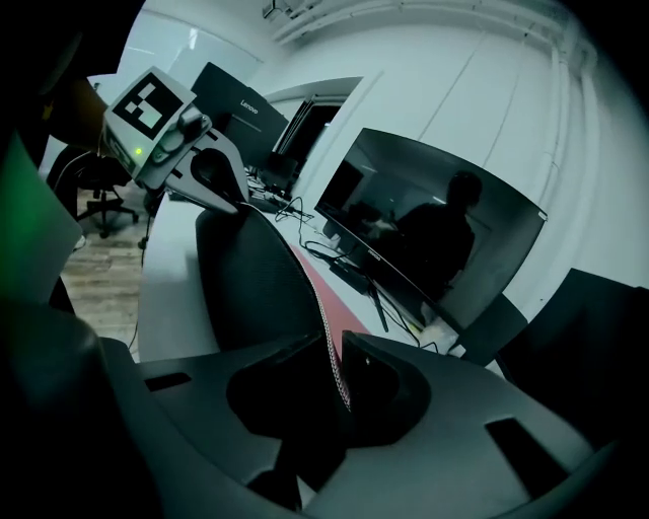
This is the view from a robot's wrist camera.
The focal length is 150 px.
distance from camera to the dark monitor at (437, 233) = 0.328 metres
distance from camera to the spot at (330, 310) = 0.306 metres
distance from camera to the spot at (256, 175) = 1.060 metres
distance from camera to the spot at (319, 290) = 0.346 metres
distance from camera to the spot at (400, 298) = 0.473 metres
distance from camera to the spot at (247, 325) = 0.129 metres
